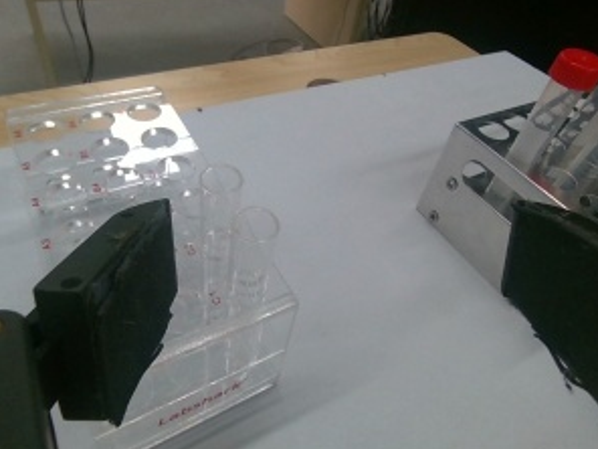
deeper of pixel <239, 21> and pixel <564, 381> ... pixel <239, 21>
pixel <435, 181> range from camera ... 29.0 cm
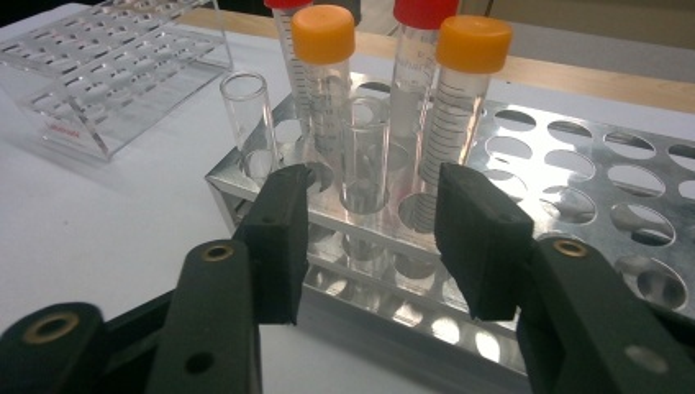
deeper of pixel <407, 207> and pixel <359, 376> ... pixel <359, 376>
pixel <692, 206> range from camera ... 12.6 cm
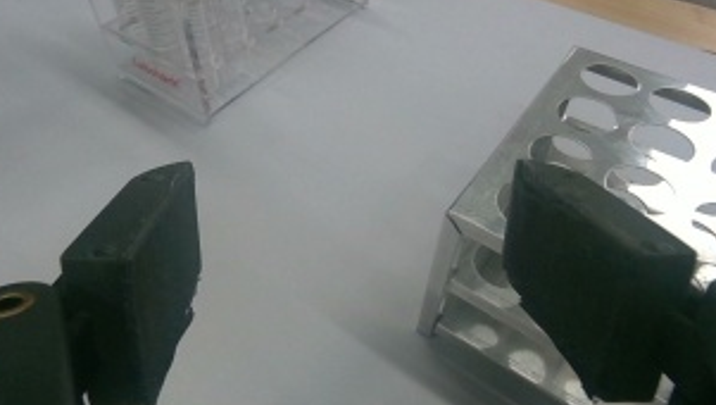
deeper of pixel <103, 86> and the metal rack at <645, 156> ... pixel <103, 86>
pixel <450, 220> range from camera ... 15.1 cm
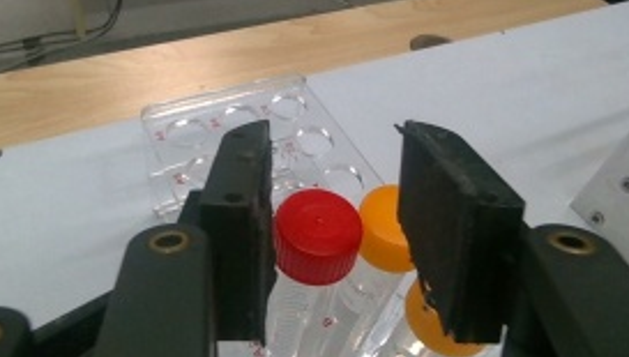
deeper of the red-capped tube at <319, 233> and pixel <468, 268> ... the red-capped tube at <319, 233>
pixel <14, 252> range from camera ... 23.6 cm
